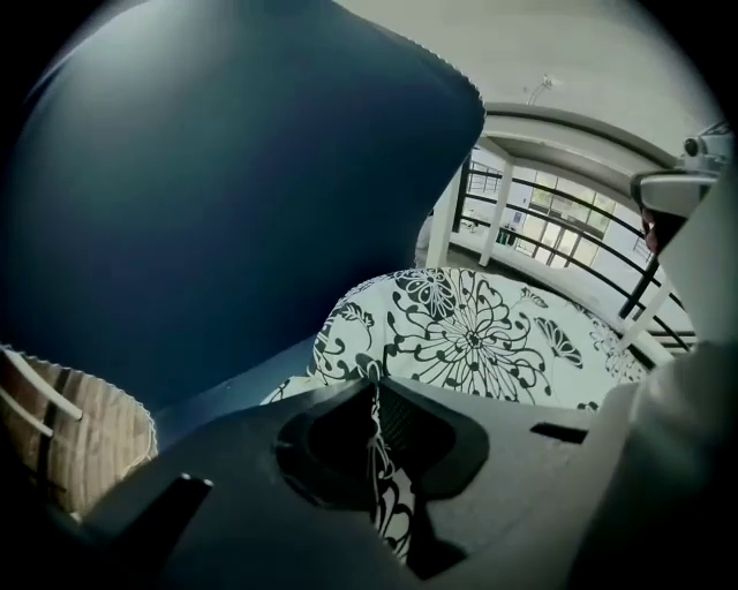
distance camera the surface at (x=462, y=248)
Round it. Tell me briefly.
50 inches from the camera.

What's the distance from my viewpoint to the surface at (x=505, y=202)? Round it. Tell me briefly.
Roughly 34 inches.

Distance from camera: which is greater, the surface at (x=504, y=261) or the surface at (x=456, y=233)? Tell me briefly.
The surface at (x=456, y=233) lies farther out.

